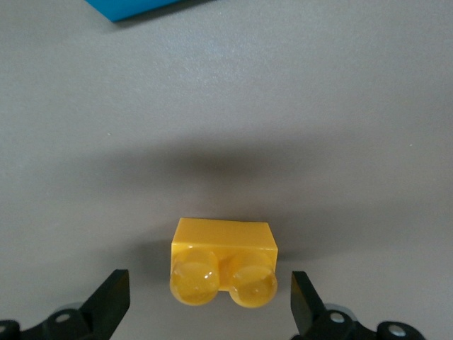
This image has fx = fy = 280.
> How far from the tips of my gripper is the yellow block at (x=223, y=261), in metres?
0.012 m.
